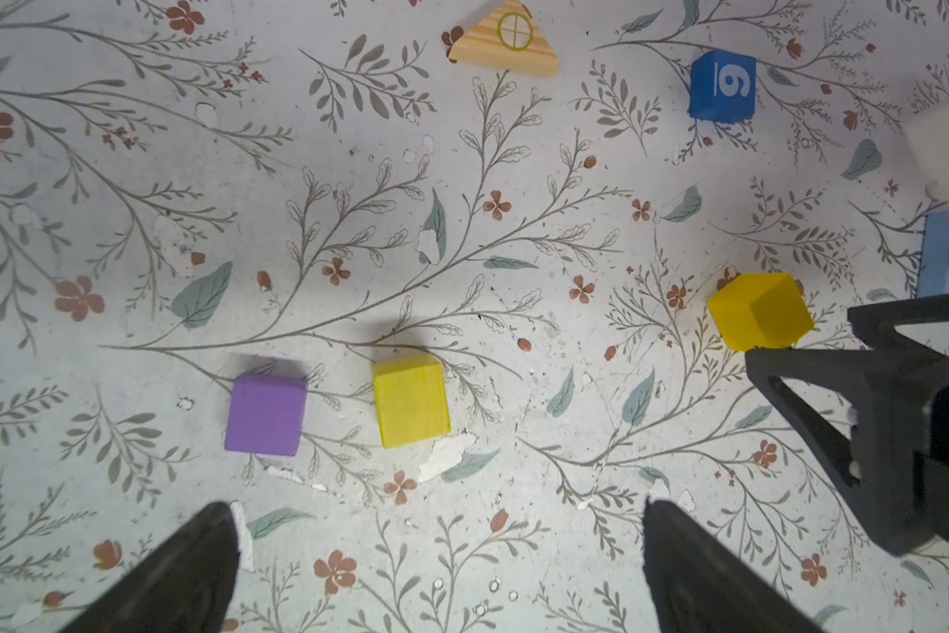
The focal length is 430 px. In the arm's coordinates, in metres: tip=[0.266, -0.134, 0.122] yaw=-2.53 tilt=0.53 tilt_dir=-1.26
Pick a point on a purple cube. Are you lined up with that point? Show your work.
Purple cube: pixel (264, 413)
Going straight down, the gripper lands at: (403, 415)
Gap right in the image ≈ -0.059 m
Gap up in the image ≈ 0.000 m
Image right, in the arm's axes = (cos(yaw), sin(yaw)) = (cos(-2.53), sin(-2.53)) = (-0.819, -0.574)
Image up, in the arm's axes = (-sin(yaw), cos(yaw)) = (0.574, -0.819)
Move = gap right · image right + gap up · image up = -0.059 · (-0.819, -0.574) + 0.000 · (0.574, -0.819) = (0.048, 0.034) m
Target = tip + move = (0.266, -0.134) + (0.048, 0.034) = (0.314, -0.100) m
Length of the move = √(0.048² + 0.034²) = 0.059 m
Lined up (within 0.02 m)? 0.059 ≥ 0.02, so no
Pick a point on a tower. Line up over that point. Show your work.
Tower: pixel (946, 260)
Going straight down, the gripper lands at: (403, 415)
Gap right in the image ≈ 0.341 m
Gap up in the image ≈ 0.069 m
Image right, in the arm's axes = (cos(yaw), sin(yaw)) = (cos(-2.53), sin(-2.53)) = (-0.819, -0.574)
Image up, in the arm's axes = (-sin(yaw), cos(yaw)) = (0.574, -0.819)
Move = gap right · image right + gap up · image up = 0.341 · (-0.819, -0.574) + 0.069 · (0.574, -0.819) = (-0.240, -0.252) m
Target = tip + move = (0.266, -0.134) + (-0.240, -0.252) = (0.026, -0.386) m
Length of the move = √((-0.240)² + (-0.252)²) = 0.348 m
Lined up to begin with (within 0.02 m)? 0.348 ≥ 0.02, so no
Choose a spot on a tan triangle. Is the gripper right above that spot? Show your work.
Tan triangle: pixel (505, 39)
Going straight down, the gripper lands at: (403, 415)
Gap right in the image ≈ 0.051 m
Gap up in the image ≈ 0.166 m
Image right, in the arm's axes = (cos(yaw), sin(yaw)) = (cos(-2.53), sin(-2.53)) = (-0.819, -0.574)
Image up, in the arm's axes = (-sin(yaw), cos(yaw)) = (0.574, -0.819)
Move = gap right · image right + gap up · image up = 0.051 · (-0.819, -0.574) + 0.166 · (0.574, -0.819) = (0.054, -0.165) m
Target = tip + move = (0.266, -0.134) + (0.054, -0.165) = (0.320, -0.299) m
Length of the move = √(0.054² + (-0.165)²) = 0.174 m
Lined up (within 0.02 m)? 0.174 ≥ 0.02, so no
